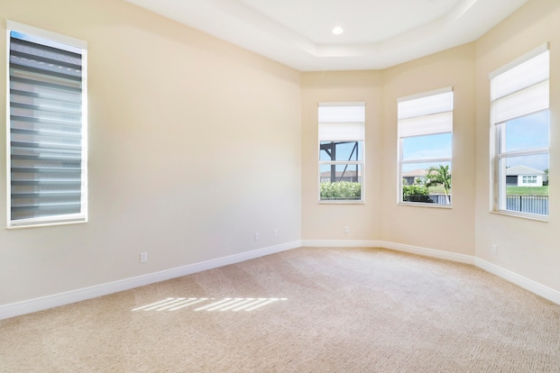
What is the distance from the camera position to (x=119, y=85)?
300 centimetres

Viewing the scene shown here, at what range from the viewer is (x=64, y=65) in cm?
272

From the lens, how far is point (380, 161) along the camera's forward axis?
192 inches

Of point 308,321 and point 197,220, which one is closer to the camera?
point 308,321

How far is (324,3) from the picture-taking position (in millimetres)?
3316

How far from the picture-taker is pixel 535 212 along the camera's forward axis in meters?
3.06

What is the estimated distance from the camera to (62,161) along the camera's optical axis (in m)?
2.72

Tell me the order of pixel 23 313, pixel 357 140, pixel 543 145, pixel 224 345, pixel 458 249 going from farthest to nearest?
pixel 357 140
pixel 458 249
pixel 543 145
pixel 23 313
pixel 224 345

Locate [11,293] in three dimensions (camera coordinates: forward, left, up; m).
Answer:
(2.45, 2.36, -0.94)

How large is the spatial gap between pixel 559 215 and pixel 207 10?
14.0 feet

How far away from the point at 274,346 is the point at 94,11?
357 cm

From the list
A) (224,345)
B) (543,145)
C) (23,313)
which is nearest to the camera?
(224,345)

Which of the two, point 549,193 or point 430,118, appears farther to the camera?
point 430,118

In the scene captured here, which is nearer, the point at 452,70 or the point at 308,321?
the point at 308,321

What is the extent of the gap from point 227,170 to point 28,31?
2408 mm

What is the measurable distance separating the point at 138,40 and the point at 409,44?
3.61 m

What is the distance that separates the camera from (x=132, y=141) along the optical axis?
10.2ft

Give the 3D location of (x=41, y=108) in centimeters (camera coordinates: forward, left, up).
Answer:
(261, 223, 73)

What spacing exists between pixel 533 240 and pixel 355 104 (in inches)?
123

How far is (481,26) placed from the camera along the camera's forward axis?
3.47 metres

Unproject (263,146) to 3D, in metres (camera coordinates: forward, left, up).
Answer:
(4.44, 0.26, 0.64)

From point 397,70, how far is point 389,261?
10.4ft

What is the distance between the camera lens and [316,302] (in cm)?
275
